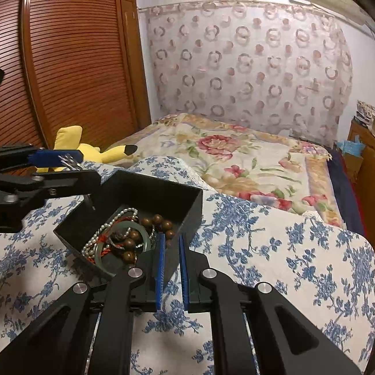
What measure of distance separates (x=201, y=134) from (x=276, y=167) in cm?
56.4

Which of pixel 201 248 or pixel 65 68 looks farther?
pixel 65 68

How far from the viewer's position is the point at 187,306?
0.07m

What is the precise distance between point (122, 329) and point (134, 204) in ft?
0.72

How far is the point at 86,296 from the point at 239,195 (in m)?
0.64

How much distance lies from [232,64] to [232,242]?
1.93 metres

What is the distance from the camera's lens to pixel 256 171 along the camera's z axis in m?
0.82

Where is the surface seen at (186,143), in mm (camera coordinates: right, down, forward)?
(-2, -267, 1059)

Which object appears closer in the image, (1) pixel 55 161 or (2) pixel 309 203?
(1) pixel 55 161

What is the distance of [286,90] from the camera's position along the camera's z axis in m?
1.43

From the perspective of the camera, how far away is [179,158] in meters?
0.84

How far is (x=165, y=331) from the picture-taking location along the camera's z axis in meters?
0.13

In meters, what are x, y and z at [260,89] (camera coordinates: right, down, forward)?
(0.781, -1.031, 1.555)

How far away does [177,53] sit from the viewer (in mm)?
1613

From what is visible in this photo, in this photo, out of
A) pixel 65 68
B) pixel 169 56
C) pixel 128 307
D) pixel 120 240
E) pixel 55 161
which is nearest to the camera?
pixel 128 307

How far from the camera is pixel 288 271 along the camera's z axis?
6.51 inches

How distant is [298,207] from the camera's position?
588mm
